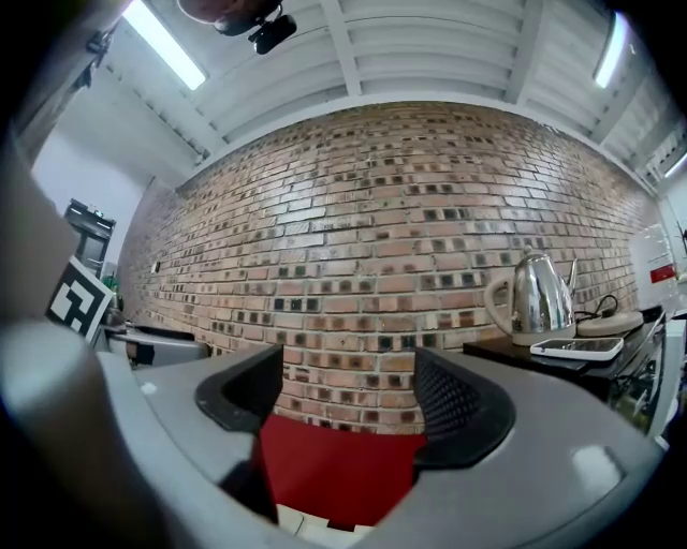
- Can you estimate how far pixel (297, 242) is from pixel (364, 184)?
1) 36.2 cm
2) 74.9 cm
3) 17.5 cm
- 1
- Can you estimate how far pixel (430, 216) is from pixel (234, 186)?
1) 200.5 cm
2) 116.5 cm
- 2
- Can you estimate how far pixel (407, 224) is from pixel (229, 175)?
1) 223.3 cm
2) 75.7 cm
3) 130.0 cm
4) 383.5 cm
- 3
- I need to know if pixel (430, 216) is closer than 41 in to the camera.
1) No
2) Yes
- 2
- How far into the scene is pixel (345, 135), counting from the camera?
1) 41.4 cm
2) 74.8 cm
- 2
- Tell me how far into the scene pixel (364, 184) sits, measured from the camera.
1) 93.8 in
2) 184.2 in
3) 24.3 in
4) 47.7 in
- 3
